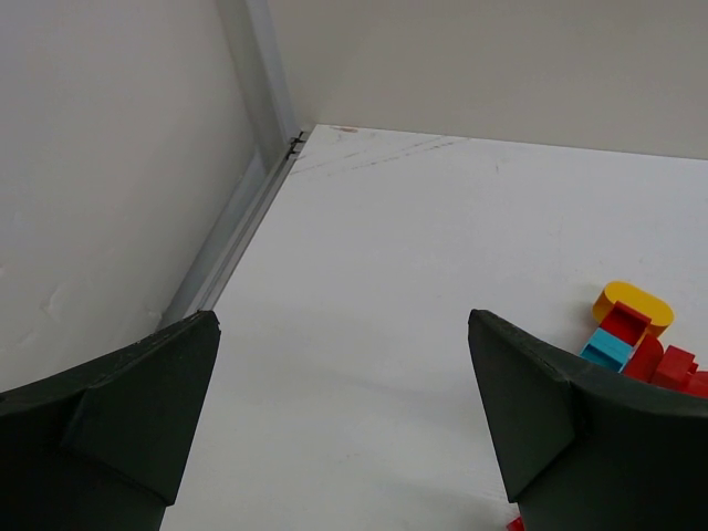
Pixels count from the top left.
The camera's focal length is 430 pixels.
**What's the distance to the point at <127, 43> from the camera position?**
approximately 43.8 cm

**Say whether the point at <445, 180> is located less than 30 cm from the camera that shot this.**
no

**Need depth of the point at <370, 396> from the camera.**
approximately 41.9 cm

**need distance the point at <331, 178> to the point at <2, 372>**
approximately 42.8 cm

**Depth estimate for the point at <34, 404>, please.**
approximately 7.1 cm

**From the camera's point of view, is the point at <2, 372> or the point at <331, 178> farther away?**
the point at <331, 178>

